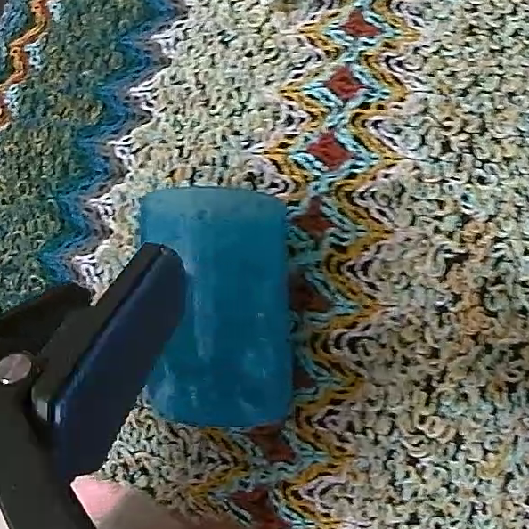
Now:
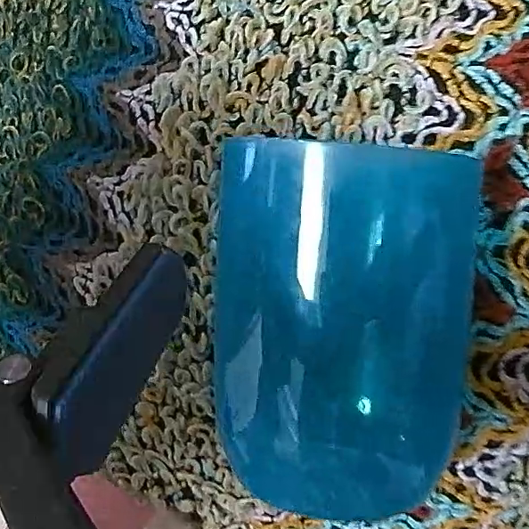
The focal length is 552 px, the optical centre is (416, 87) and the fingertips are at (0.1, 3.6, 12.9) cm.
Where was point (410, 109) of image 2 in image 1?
[261, 185]
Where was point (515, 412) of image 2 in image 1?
[347, 377]
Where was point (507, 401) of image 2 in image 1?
[339, 368]
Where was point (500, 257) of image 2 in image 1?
[318, 268]
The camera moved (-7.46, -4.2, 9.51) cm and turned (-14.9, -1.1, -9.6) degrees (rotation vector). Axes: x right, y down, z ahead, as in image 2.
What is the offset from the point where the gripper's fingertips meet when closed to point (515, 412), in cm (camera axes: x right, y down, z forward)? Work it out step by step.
Same point in image 1: (347, 377)
Lens distortion: large, but it mostly cancels out here
Corrected for the turn = (347, 377) rotated by (14.9, 1.1, 9.6) degrees = (332, 200)
Parallax in y = 200 - 412 = -212 px
Pixels from centre = 200 - 87 = 113 px
Depth = (focal length * move down - pixels from centre * move ahead) / parallax = (552 * (-4.2) - 113 * 9.51) / (-212) = (-2318.4 - 1074.63) / (-212) = -3393.03 / (-212) = 16.0 cm
Right of the camera ~ 3.3 cm
Down from the camera ~ 10.9 cm
Offset = (right, down, depth) - fingertips = (3.3, 10.9, 16.0) - (0.1, 3.6, 12.9) = (3.2, 7.3, 3.1) cm
If I closed now, would that point be between the fingertips? no
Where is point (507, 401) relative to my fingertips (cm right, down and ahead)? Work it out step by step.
Same point in image 1: (339, 368)
Lens distortion: large, but it mostly cancels out here
Corrected for the turn = (339, 368) rotated by (14.9, 1.1, 9.6) degrees = (326, 191)
Parallax in y = 191 - 401 = -210 px
Pixels from centre = 191 - 87 = 104 px
Depth = (focal length * move down - pixels from centre * move ahead) / parallax = (552 * (-4.2) - 104 * 9.51) / (-210) = (-2318.4 - 989.04) / (-210) = -3307.44 / (-210) = 15.7 cm
Right of the camera ~ 3.0 cm
Down from the camera ~ 10.2 cm
Offset = (right, down, depth) - fingertips = (3.0, 10.2, 15.7) - (0.1, 3.6, 12.9) = (2.9, 6.6, 2.8) cm
If I closed now, would that point be between the fingertips? no
